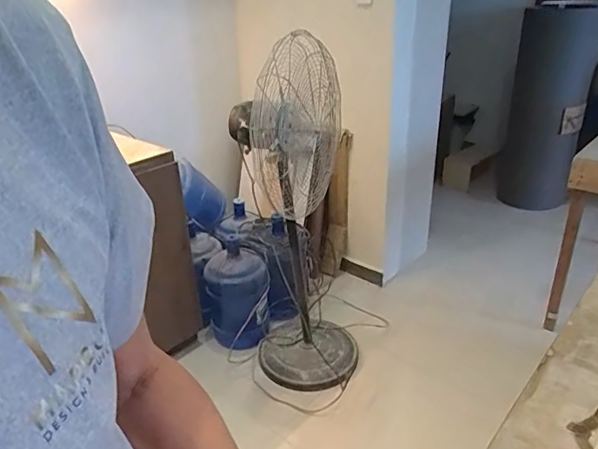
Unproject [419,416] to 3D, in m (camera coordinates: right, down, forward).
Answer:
(0.479, 0.763, 1.934)

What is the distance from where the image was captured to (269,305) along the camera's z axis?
7.048 feet

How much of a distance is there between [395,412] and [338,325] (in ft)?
1.59

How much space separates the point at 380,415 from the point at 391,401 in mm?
98

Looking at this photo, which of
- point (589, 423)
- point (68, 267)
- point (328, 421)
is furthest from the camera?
point (328, 421)

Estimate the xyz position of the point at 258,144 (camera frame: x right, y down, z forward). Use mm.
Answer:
(-119, -235, 1434)

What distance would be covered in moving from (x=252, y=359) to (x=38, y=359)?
1958 millimetres

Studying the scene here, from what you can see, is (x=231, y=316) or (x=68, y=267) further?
(x=231, y=316)

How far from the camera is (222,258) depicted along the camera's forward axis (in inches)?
81.63

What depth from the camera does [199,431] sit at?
1.269 ft

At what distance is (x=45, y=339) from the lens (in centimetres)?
20.9

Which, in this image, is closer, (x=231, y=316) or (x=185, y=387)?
(x=185, y=387)

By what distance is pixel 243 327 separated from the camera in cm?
211.8

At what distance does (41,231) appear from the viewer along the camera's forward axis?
22.2 centimetres

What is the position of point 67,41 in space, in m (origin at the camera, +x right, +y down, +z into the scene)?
(-0.126, -0.100, 0.264)

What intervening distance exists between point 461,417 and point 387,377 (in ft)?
1.08

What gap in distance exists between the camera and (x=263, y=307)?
214.9 centimetres

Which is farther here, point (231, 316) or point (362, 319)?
point (362, 319)

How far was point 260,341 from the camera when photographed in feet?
7.00

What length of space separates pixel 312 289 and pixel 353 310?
0.744ft

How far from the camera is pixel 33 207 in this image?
0.728 feet

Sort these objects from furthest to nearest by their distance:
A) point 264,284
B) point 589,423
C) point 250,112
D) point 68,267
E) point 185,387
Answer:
1. point 264,284
2. point 250,112
3. point 589,423
4. point 185,387
5. point 68,267

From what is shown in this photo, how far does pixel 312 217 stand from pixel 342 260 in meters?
0.29
